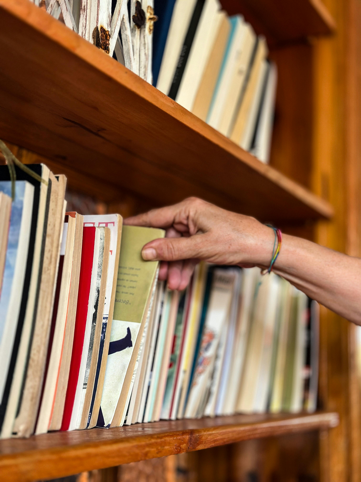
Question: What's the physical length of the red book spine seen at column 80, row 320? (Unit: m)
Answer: Maybe 0.190 m.

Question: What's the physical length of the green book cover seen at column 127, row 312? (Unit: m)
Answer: Maybe 0.202 m.

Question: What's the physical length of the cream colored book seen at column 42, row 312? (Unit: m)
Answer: Maybe 0.220 m.

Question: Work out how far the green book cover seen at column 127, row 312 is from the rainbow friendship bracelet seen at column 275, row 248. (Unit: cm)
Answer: I get 18.6 cm.

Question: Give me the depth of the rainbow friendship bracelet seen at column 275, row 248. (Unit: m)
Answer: 0.744 m or so.

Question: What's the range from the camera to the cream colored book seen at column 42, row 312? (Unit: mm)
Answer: The camera is 565 mm from the cream colored book seen at column 42, row 312.

